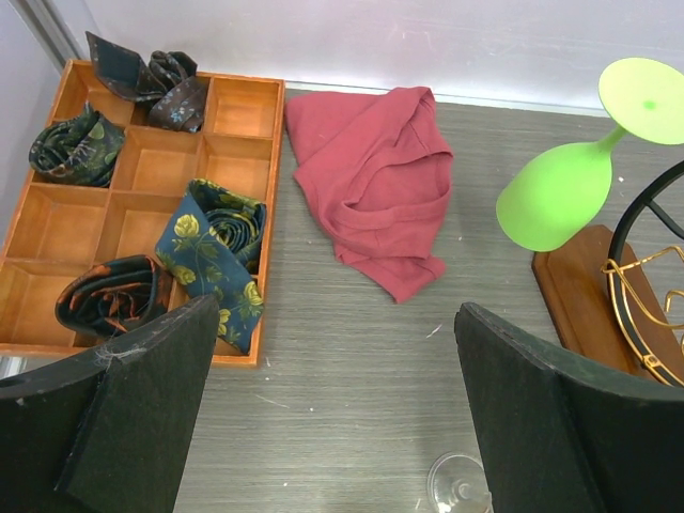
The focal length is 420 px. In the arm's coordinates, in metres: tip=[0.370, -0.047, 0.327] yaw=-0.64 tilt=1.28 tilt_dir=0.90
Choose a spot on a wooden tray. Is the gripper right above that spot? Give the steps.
Wooden tray: at (67, 229)
Going straight down, the gripper lands at: (310, 390)
Offset right in the image ≈ -0.280 m
Offset up in the image ≈ 0.168 m
Image right, in the arm's axes = (cos(yaw), sin(yaw)) = (cos(-0.64), sin(-0.64)) = (0.802, -0.597)
Image up, in the arm's axes = (-sin(yaw), cos(yaw)) = (0.597, 0.802)
Move = offset right × image right + offset up × image up = -0.280 × (0.802, -0.597) + 0.168 × (0.597, 0.802) = (-0.124, 0.302) m
New position = tip + move = (0.370, -0.047) + (-0.124, 0.302) = (0.246, 0.255) m
Length of the move = √((-0.124)² + 0.302²) = 0.326 m
Lined up (within 0.02 m)? 0.326 ≥ 0.02, so no
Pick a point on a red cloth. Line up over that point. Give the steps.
Red cloth: at (374, 155)
Going straight down, the gripper lands at: (310, 390)
Offset right in the image ≈ 0.067 m
Offset up in the image ≈ 0.272 m
Image right, in the arm's axes = (cos(yaw), sin(yaw)) = (cos(-0.64), sin(-0.64)) = (0.802, -0.597)
Image up, in the arm's axes = (-sin(yaw), cos(yaw)) = (0.597, 0.802)
Move = offset right × image right + offset up × image up = 0.067 × (0.802, -0.597) + 0.272 × (0.597, 0.802) = (0.216, 0.178) m
New position = tip + move = (0.370, -0.047) + (0.216, 0.178) = (0.586, 0.131) m
Length of the move = √(0.216² + 0.178²) = 0.280 m
Lined up before moving (within 0.02 m)? 0.280 ≥ 0.02, so no
